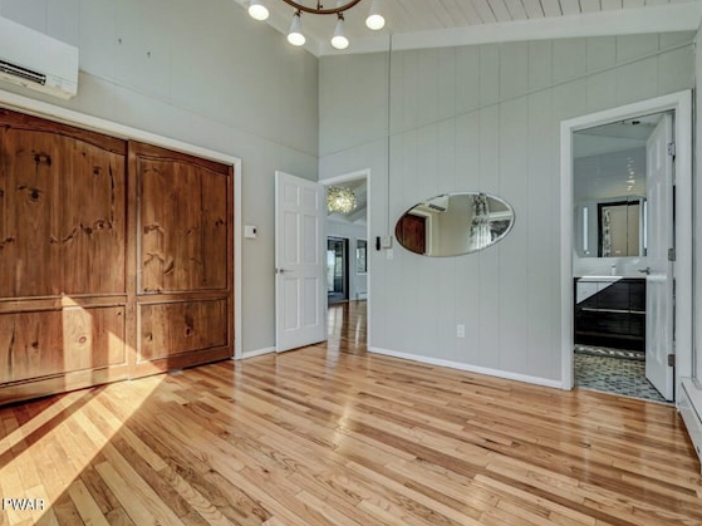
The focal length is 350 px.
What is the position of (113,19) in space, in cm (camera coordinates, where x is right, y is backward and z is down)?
(-190, -284, -196)

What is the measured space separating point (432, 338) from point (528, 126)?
2.10 meters

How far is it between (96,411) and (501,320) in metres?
3.15

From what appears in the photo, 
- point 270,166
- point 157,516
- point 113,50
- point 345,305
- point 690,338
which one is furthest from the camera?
point 345,305

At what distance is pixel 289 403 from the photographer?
2.49 metres

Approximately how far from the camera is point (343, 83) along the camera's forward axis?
4348 millimetres

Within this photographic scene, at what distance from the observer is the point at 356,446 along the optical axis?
190 cm

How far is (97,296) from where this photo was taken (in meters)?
2.82

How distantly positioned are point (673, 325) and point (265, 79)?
436cm

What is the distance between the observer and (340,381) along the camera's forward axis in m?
2.99

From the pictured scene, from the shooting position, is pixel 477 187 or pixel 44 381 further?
pixel 477 187

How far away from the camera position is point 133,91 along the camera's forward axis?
9.74 feet

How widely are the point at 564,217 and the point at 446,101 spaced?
62.8 inches

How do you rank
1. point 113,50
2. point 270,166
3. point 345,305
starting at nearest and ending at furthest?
point 113,50, point 270,166, point 345,305

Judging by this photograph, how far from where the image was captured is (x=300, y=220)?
13.8 ft

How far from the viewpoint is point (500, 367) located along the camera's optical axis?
309 centimetres

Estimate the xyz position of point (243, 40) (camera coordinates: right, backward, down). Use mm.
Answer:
(-1145, -3750, -2363)

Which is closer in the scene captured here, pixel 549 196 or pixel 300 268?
pixel 549 196

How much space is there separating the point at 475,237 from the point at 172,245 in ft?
9.14

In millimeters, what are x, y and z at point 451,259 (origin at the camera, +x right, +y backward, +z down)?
(974, -3405, -37)

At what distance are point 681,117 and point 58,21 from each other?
4.40 m

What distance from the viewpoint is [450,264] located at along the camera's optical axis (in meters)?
3.41
